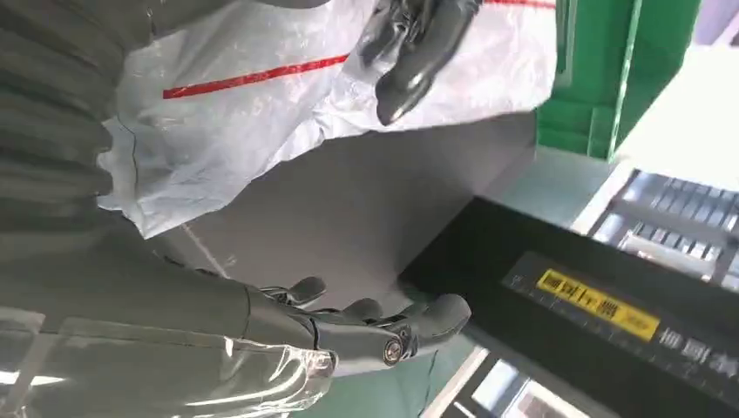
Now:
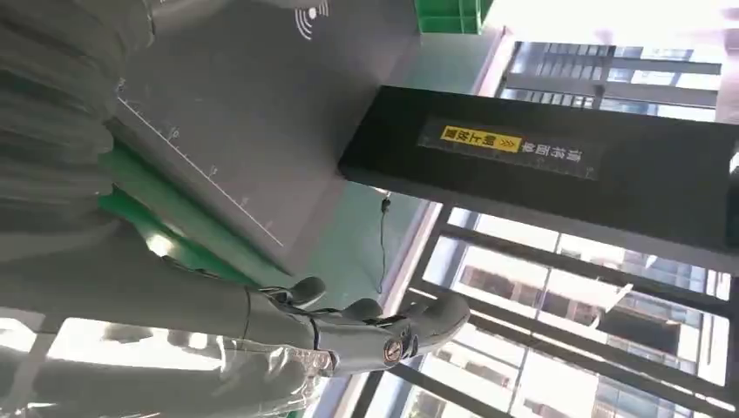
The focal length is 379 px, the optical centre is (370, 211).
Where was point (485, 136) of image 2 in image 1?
[604, 300]
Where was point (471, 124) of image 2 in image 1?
[585, 279]
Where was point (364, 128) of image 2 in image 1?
[442, 241]
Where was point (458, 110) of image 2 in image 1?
[574, 255]
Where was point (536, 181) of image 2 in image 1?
[679, 399]
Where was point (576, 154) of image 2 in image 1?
out of view
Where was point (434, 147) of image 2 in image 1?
[523, 292]
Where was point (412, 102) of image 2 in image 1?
[509, 226]
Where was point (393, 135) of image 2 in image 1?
[475, 261]
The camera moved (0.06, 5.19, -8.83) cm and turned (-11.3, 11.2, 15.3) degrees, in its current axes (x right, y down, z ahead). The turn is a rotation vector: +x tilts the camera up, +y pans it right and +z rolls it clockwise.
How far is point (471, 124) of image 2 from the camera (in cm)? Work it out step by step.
Same point in image 1: (585, 279)
Lens distortion: small
With the camera's turn undone = (585, 279) rotated by (11.3, -11.2, -15.3) degrees = (496, 157)
Disparity in y = 157 - 124 = 33 px
Pixels from centre = 157 - 211 = -54 px
Depth = (focal length * move down - pixels from centre * move ahead) / disparity = (379 * 5.19 - (-54) * (-8.83)) / 33 = (1967.01 - 476.82) / 33 = 1490.19 / 33 = 45.2 cm
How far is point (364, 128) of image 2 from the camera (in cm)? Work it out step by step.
Same point in image 1: (442, 241)
Lens distortion: small
With the camera's turn undone = (442, 241) rotated by (11.3, -11.2, -15.3) degrees = (363, 157)
Disparity in y = 157 - 128 = 29 px
Pixels from centre = 157 - 211 = -54 px
Depth = (focal length * move down - pixels from centre * move ahead) / disparity = (379 * 5.19 - (-54) * (-8.83)) / 29 = (1967.01 - 476.82) / 29 = 1490.19 / 29 = 51.4 cm
